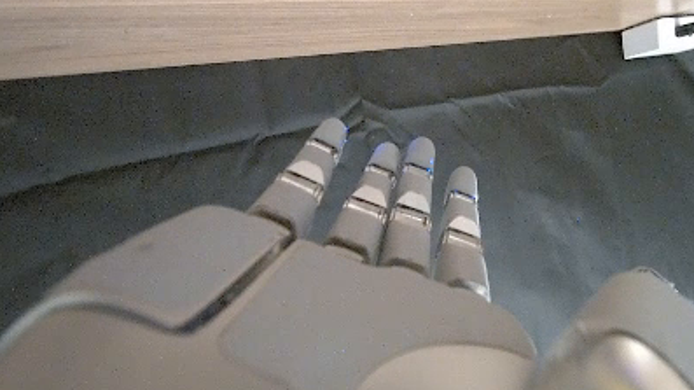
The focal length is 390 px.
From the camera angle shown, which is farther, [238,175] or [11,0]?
[238,175]

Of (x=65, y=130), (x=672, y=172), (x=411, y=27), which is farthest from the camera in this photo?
(x=672, y=172)

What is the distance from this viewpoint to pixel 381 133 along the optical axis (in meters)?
0.485

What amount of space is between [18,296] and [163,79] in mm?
224

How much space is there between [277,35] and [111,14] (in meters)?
0.126

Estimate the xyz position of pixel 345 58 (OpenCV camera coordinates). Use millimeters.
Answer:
(2, -152, 475)

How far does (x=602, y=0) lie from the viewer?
0.384 meters

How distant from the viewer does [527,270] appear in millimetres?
528

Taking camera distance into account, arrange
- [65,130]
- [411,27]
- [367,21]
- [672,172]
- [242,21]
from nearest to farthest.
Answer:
[242,21]
[367,21]
[411,27]
[65,130]
[672,172]

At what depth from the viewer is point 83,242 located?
0.445 m

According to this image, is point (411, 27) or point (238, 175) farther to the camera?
point (238, 175)

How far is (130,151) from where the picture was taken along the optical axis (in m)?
0.446

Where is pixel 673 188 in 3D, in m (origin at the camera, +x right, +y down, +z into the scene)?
(0.575, -0.010, 0.575)

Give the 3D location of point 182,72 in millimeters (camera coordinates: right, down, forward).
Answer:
(-161, -118, 448)

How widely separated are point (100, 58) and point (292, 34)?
6.24 inches

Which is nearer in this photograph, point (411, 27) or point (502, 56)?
point (411, 27)

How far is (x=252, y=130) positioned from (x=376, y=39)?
0.542 ft

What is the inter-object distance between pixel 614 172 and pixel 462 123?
28.7 centimetres

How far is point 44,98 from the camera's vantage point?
0.433 meters

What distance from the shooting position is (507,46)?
517 millimetres

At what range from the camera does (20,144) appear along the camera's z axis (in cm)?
43.3

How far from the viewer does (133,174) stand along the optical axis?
0.447 m

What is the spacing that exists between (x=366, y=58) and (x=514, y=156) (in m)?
0.242
